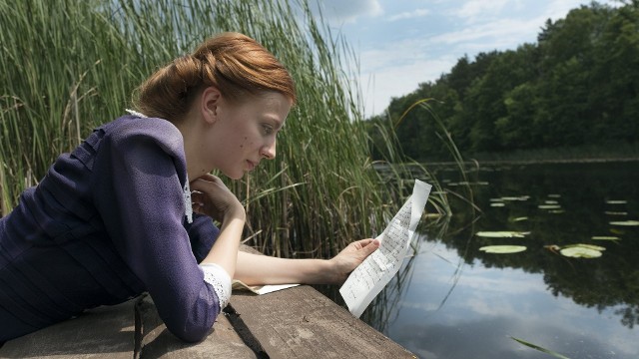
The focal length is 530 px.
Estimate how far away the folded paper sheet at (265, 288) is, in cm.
129.7
